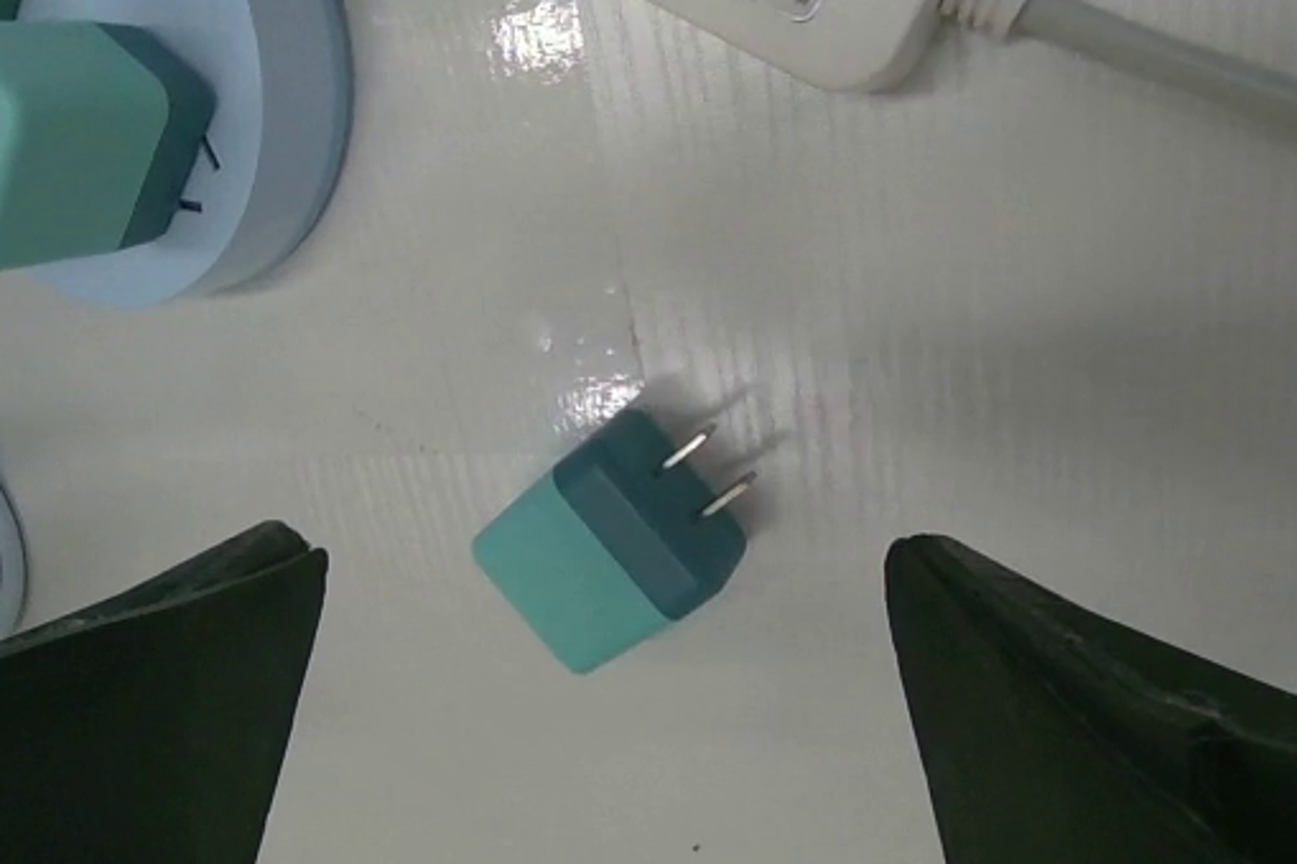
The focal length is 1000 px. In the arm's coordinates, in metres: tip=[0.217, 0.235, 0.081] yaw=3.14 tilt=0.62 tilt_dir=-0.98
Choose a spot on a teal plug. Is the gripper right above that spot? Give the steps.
Teal plug: at (620, 541)
Where the gripper would land: (731, 408)
Gap right in the picture ≈ -0.014 m
Gap up in the picture ≈ -0.020 m
Picture right, in the arm's axes = (cos(yaw), sin(yaw)) = (cos(3.14), sin(3.14)) = (-1.000, 0.002)
Picture up, in the arm's axes = (-sin(yaw), cos(yaw)) = (-0.002, -1.000)
Move = gap right · picture right + gap up · picture up = -0.014 · (-1.000, 0.002) + (-0.020) · (-0.002, -1.000) = (0.014, 0.020) m
Goal = tip + move = (0.217, 0.235) + (0.014, 0.020) = (0.231, 0.255) m
Distance to move = √(0.014² + 0.020²) = 0.024 m
Lined up (within 0.02 m)? 0.024 ≥ 0.02, so no
